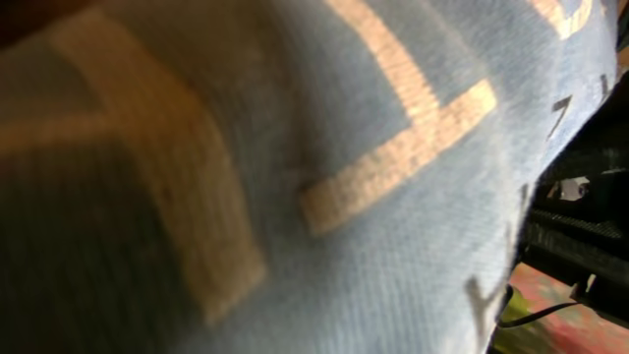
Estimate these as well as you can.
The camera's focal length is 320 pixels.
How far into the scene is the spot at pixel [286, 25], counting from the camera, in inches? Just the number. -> 2.5
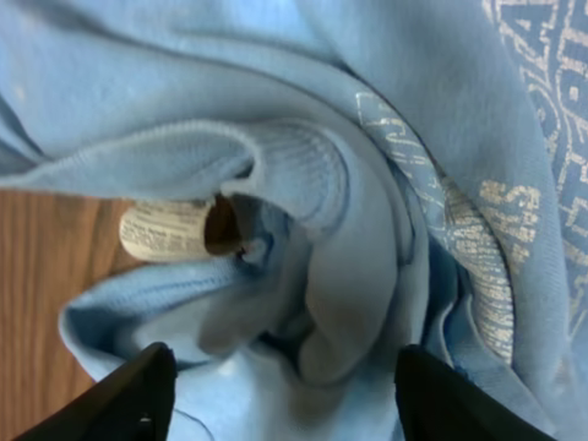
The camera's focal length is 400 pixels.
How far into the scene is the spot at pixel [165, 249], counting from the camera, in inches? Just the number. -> 4.7
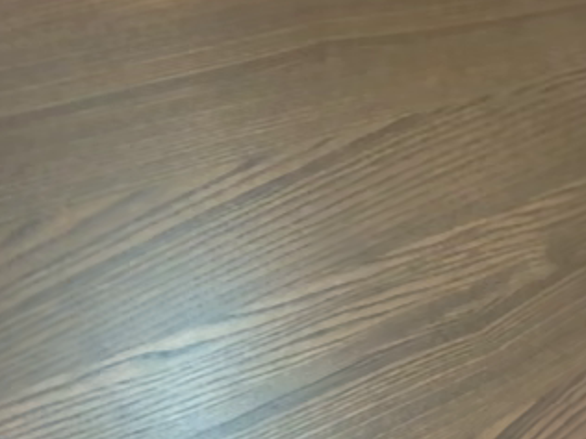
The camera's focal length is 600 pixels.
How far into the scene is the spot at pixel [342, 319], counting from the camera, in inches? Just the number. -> 18.9
